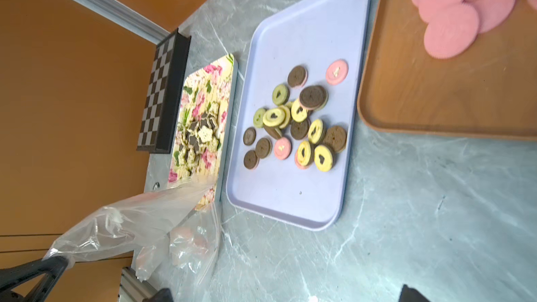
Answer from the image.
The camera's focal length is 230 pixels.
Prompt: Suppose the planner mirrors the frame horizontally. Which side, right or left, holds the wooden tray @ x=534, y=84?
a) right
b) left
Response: b

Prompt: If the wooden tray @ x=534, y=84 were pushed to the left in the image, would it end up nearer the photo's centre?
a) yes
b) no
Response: a

